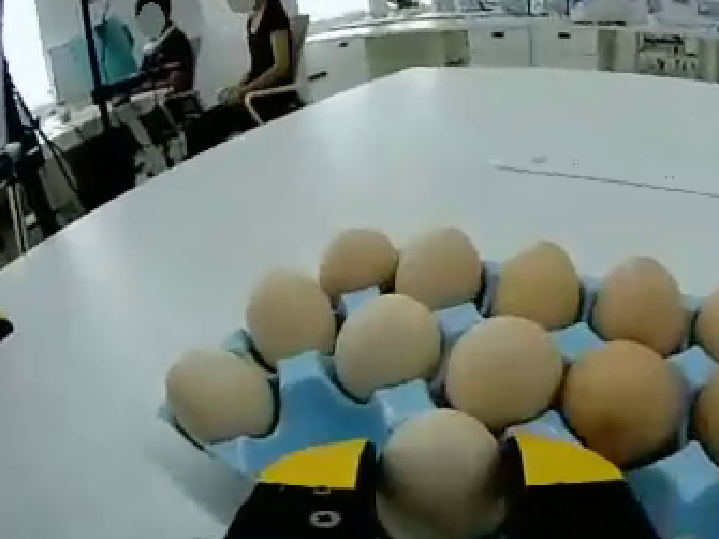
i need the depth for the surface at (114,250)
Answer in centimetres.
About 40.7 cm.
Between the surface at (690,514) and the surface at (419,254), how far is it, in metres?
About 0.156 m.
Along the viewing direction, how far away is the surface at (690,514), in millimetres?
About 93 mm.
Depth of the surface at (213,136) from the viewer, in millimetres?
About 2166 mm.
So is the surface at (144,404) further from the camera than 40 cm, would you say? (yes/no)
No.
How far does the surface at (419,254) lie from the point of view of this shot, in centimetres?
About 20.8 cm.
